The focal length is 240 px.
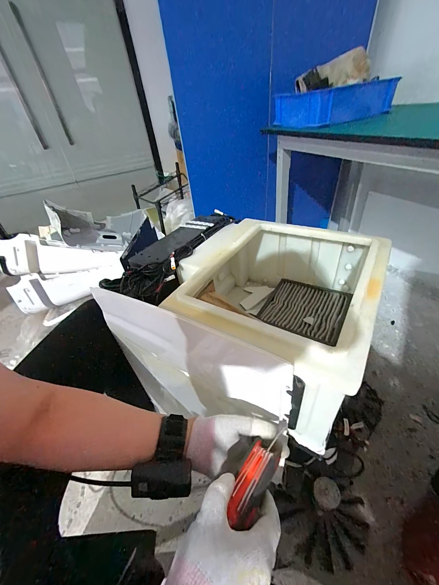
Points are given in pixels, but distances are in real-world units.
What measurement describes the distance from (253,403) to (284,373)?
4.42 inches

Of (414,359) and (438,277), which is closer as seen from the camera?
(414,359)

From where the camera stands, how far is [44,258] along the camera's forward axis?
1.092m

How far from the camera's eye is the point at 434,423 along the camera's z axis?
0.757 m

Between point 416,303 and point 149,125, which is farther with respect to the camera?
point 149,125

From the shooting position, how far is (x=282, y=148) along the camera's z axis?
0.971 m

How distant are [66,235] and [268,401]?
4.130ft

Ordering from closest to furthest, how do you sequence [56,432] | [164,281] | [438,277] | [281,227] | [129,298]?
[56,432] → [129,298] → [164,281] → [281,227] → [438,277]

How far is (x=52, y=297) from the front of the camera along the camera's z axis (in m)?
1.162

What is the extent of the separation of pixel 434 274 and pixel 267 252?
102.1 centimetres

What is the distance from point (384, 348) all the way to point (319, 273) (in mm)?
607

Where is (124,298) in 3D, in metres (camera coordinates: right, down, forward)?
(-0.168, 0.011, 0.422)

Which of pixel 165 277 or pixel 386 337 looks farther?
pixel 386 337

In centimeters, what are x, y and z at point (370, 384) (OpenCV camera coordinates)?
(55.6, 34.0, 87.8)

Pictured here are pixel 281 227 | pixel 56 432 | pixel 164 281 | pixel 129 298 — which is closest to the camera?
pixel 56 432

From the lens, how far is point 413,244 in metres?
1.218

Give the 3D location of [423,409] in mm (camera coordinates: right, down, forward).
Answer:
(684, 393, 799)

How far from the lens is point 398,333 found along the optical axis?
3.397 ft

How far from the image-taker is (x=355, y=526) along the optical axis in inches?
23.44

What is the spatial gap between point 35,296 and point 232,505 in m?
1.279

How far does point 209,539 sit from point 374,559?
645 millimetres

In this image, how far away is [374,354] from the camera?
38.90 inches

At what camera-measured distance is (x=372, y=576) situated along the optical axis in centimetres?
53.5
